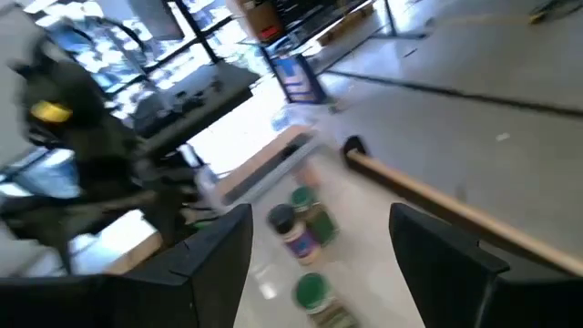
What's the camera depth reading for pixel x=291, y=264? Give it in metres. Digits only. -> 0.52
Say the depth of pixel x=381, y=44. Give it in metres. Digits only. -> 3.16
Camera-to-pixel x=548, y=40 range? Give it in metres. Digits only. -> 1.98
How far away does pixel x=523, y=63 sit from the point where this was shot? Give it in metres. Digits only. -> 1.94
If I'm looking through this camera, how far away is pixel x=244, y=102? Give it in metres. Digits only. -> 0.96
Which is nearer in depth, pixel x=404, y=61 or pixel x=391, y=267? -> pixel x=391, y=267
